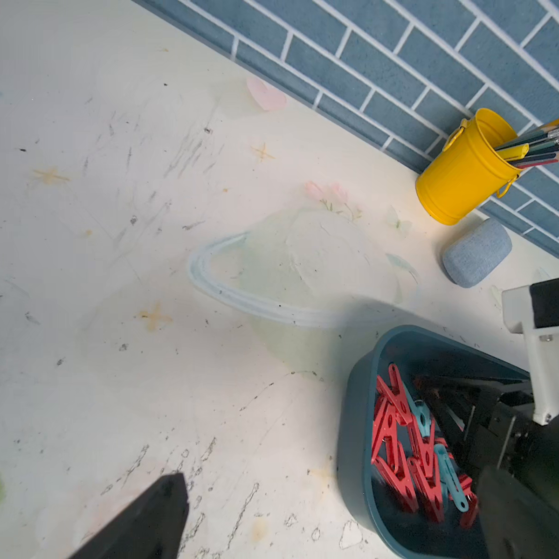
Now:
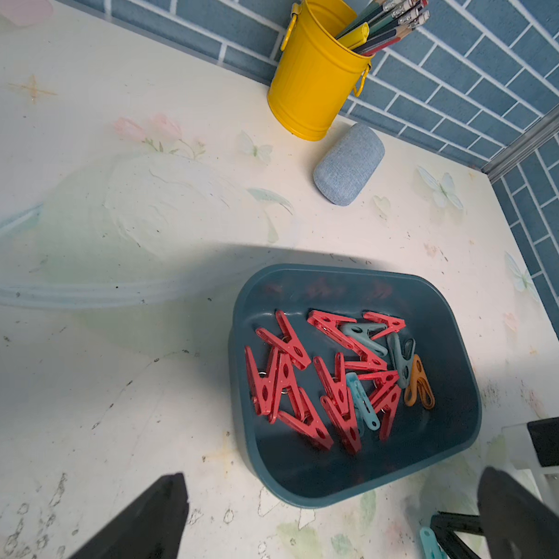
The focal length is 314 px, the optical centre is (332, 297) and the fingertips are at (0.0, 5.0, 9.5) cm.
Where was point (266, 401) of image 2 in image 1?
[371, 443]
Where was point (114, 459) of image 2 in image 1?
[248, 442]
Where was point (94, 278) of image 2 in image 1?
[267, 294]
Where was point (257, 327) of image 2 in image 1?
[377, 373]
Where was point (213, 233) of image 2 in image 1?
[354, 283]
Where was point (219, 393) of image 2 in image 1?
[330, 419]
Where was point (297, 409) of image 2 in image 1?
[392, 460]
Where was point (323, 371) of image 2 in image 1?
[414, 433]
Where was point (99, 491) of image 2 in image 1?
[232, 463]
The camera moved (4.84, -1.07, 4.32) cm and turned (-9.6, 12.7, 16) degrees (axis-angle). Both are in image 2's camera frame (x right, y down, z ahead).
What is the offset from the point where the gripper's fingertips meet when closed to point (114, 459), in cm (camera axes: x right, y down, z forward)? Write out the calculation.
Same point in image 1: (248, 442)
Lens distortion: small
Corrected for the turn = (248, 442) rotated by (9.6, -12.7, -16) degrees = (215, 417)
Shift in x = 215 - 114 = 101 px
Pixels from centre = 215 - 332 = -117 px
Depth = (focal length * move right - pixels from centre * move ahead) / shift = (314 * 4.84 - (-117) * 4.32) / 101 = (1519.76 - (-505.44)) / 101 = 2025.2 / 101 = 20.1 cm
Right of the camera ~ -14.0 cm
Down from the camera ~ 9.7 cm
From the fingertips = (right, down, depth) - fingertips = (-14.0, 9.7, 20.1) - (0.0, 5.0, 9.5) = (-14.0, 4.7, 10.6) cm
Between the fingers? no
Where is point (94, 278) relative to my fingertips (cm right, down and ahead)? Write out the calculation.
Same point in image 1: (267, 294)
Lens distortion: small
Corrected for the turn = (267, 294) rotated by (9.6, -12.7, -16) degrees = (183, 269)
Shift in x = 183 - 94 = 89 px
Pixels from centre = 183 - 332 = -149 px
Depth = (focal length * move right - pixels from centre * move ahead) / shift = (314 * 4.84 - (-149) * 4.32) / 89 = (1519.76 - (-643.68)) / 89 = 2163.44 / 89 = 24.3 cm
Right of the camera = (x - centre x) * depth / focal length = (94 - 332) * 24.3 / 314 = -18.4 cm
Down from the camera = (y - centre y) * depth / focal length = (278 - 297) * 24.3 / 314 = -1.5 cm
From the fingertips = (right, down, depth) - fingertips = (-18.4, -1.5, 24.3) - (0.0, 5.0, 9.5) = (-18.4, -6.5, 14.8) cm
Between the fingers? no
